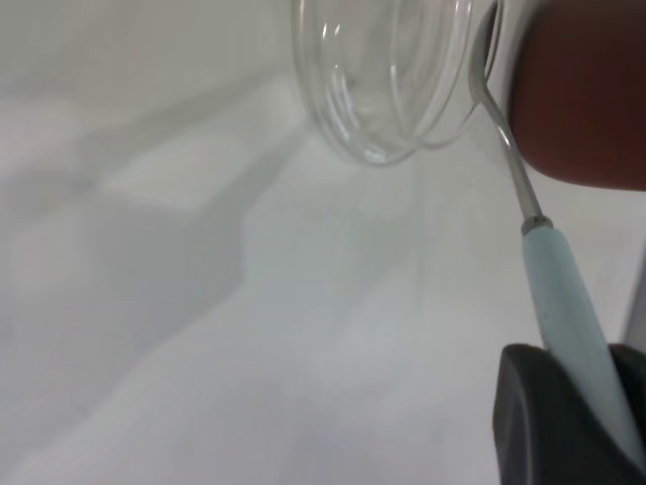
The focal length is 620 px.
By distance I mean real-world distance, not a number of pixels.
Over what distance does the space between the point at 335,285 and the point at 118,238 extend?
9.4 centimetres

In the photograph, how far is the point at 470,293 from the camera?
1.055ft

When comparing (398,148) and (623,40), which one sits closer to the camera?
(398,148)

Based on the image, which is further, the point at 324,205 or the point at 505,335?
the point at 505,335

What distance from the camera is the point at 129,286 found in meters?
0.149

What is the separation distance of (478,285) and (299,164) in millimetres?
174

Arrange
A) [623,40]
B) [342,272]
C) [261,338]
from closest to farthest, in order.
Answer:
[261,338]
[342,272]
[623,40]

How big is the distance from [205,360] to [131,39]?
9.0 centimetres

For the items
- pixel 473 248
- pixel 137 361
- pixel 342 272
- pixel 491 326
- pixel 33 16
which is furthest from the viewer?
pixel 491 326

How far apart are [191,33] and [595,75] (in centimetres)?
18.4

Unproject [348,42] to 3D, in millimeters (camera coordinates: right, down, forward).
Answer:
(6, -62, 186)

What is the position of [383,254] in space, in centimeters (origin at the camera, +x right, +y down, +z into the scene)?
(2.1, 0.2, 24.0)

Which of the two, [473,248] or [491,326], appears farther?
[491,326]

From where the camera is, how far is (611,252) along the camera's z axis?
0.575 meters

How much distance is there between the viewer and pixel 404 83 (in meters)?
0.216

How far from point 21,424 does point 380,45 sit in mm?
147

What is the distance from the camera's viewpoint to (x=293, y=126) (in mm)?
178

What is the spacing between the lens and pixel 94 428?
154 millimetres

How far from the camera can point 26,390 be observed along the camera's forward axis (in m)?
0.136

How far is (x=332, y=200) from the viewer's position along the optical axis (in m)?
0.204

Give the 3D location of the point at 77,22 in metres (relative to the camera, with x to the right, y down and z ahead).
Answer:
(-0.048, -0.044, 0.120)

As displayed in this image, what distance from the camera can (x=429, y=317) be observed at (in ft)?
0.953
